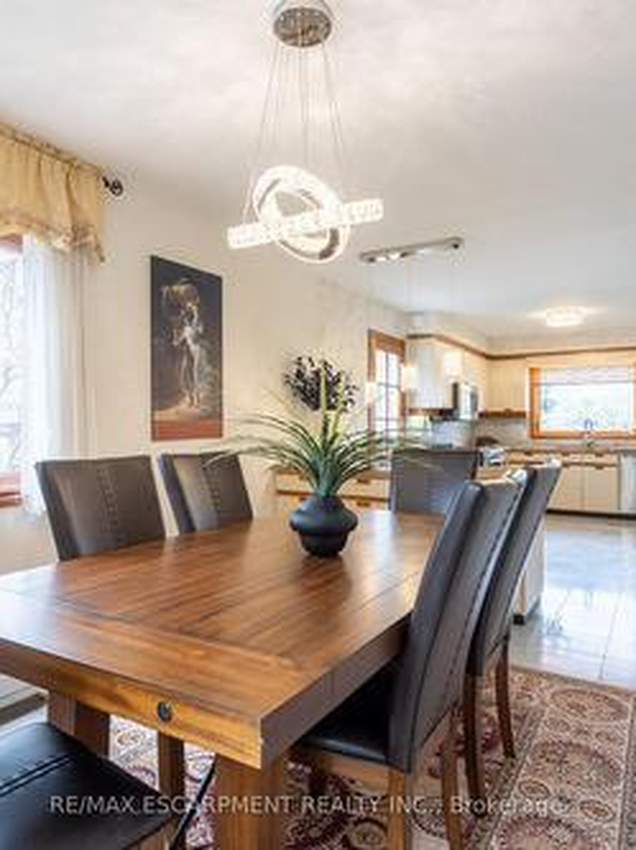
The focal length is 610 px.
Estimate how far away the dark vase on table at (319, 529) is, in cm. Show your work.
Endpoints: (300, 502), (343, 549)
Physical size ≈ 19.4 cm
Size in pixels = sqrt((343 - 300)^2 + (549 - 502)^2) = 64 px
Depth = focal length * physical size / size in pixels = 610 * 19.4 / 64 = 184.9 cm
